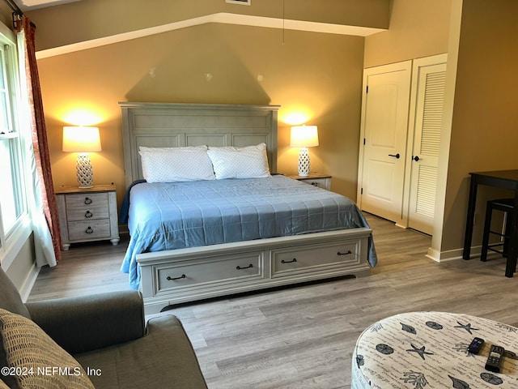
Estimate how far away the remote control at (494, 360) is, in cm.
150.9
